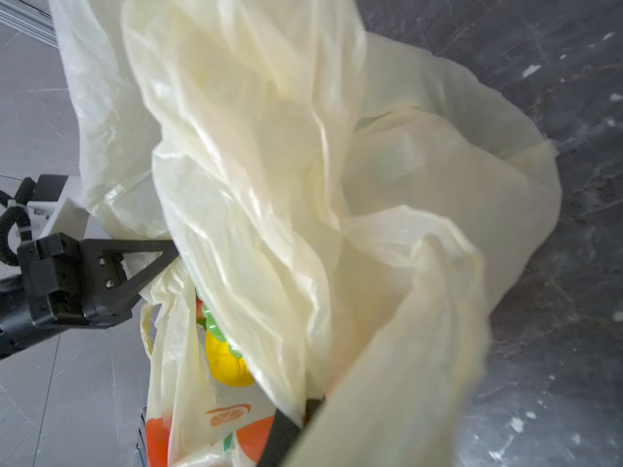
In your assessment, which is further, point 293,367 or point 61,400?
point 61,400

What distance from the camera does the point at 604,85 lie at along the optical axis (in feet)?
0.388

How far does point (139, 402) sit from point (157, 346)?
564mm

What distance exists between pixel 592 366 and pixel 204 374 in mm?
209

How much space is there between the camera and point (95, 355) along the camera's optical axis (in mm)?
557

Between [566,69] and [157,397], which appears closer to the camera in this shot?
[566,69]

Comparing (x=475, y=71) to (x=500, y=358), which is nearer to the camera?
(x=500, y=358)

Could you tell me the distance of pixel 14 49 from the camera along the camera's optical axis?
0.488m

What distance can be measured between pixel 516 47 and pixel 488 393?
170 mm

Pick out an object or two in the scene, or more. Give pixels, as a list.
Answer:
- lemon (226, 364)

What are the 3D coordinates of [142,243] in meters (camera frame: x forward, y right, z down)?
(0.248, -0.163, 0.009)

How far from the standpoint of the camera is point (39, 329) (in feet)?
0.671

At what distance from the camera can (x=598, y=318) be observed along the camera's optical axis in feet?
0.357

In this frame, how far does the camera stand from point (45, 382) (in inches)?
19.86

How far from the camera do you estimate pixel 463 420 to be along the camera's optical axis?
137 mm

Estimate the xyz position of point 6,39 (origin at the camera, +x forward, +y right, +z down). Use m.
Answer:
(0.481, -0.579, -0.347)

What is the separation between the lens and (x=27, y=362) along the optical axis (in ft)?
1.609

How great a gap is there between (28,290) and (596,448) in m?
0.341
